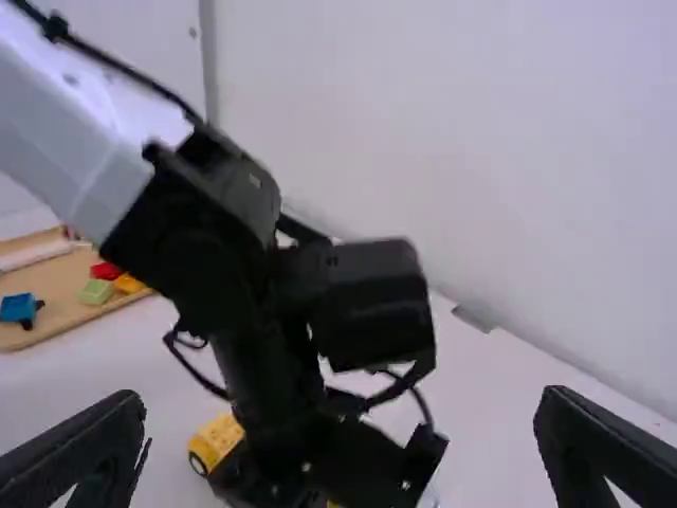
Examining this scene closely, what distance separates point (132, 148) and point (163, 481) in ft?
1.150

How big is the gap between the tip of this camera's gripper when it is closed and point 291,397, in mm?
153

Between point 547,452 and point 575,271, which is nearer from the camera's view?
point 547,452

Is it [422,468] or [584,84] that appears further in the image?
[584,84]

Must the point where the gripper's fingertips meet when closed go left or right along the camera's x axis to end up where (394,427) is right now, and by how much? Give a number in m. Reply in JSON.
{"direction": "right", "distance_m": 0.060}

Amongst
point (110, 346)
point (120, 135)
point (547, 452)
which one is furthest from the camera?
point (110, 346)

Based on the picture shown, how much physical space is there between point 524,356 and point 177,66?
88.3cm

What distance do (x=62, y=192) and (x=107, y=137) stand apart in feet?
0.102

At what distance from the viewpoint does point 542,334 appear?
0.615 m

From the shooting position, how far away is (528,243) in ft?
1.928

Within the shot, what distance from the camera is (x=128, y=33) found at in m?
0.797

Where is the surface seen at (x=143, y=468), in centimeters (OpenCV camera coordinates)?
(-18.7, 19.9, 39.1)

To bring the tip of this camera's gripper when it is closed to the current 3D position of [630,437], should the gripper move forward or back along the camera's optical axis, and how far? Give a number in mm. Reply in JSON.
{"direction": "back", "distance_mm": 28}

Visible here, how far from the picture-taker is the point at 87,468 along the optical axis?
75 millimetres

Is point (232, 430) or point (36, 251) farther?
point (36, 251)

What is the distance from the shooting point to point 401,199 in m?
0.714

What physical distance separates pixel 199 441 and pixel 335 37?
2.115ft

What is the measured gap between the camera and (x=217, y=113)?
39.66 inches

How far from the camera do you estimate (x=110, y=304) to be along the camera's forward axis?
570 millimetres

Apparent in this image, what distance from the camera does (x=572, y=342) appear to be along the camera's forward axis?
0.587 meters

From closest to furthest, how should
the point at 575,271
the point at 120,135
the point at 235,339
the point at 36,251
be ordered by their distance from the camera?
the point at 120,135 < the point at 235,339 < the point at 575,271 < the point at 36,251

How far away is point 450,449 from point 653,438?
1.388 feet

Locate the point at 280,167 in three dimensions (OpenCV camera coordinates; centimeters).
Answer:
(-12.9, -20.0, 90.9)

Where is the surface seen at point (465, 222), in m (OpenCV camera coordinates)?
(0.196, -0.056, 0.645)

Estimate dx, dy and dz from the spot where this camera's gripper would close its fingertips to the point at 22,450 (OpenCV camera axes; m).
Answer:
(-0.051, -0.004, -0.029)

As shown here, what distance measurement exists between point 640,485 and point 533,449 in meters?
0.462

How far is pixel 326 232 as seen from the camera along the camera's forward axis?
0.872 m
